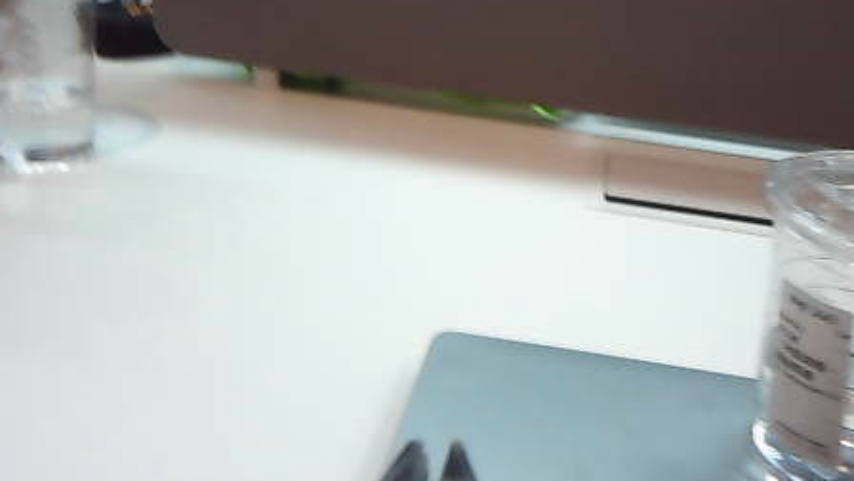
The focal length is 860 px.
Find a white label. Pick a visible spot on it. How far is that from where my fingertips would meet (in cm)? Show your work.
Where the fingertips would meet: at (434, 477), depth: about 9.5 cm
White label: at (811, 355), depth: about 32.7 cm
Ahead = object depth - fingertip depth = 32.7 - 9.5 = 23.2 cm
Right of the fingertips: about 11.9 cm
Down from the fingertips: about 4.7 cm
Total distance = sqrt(ahead^2 + right^2 + down^2) = sqrt(23.2^2 + 11.9^2 + 4.7^2) = 26.5 cm
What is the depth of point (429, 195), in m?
0.624
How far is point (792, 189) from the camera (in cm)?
33.3
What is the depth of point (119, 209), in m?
0.558
